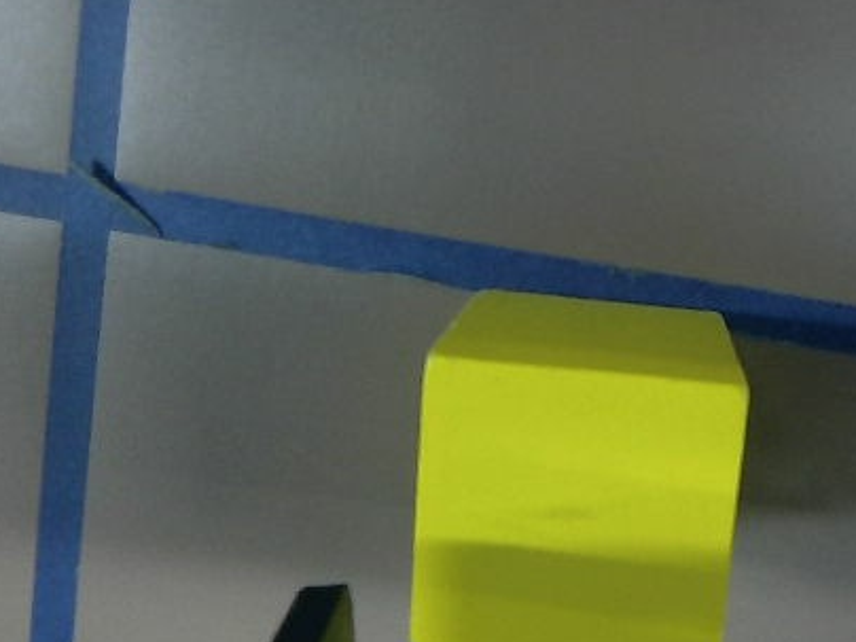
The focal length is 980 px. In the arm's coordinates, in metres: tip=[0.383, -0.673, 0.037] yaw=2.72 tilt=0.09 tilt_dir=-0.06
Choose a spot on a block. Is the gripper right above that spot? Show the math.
Block: at (581, 477)
Spot straight below the gripper: (645, 601)
Gap right in the image ≈ -0.009 m
Gap up in the image ≈ 0.023 m
Image right, in the arm's axes = (cos(yaw), sin(yaw)) = (cos(2.72), sin(2.72)) = (-0.912, 0.409)
Image up, in the arm's axes = (-sin(yaw), cos(yaw)) = (-0.409, -0.912)
Move = gap right * image right + gap up * image up = -0.009 * (-0.912, 0.409) + 0.023 * (-0.409, -0.912) = (-0.001, -0.025) m
New position = tip + move = (0.383, -0.673) + (-0.001, -0.025) = (0.382, -0.698) m
Length of the move = sqrt((-0.001)^2 + (-0.025)^2) = 0.025 m
Lined up (within 0.02 m)? 0.025 >= 0.02, so no
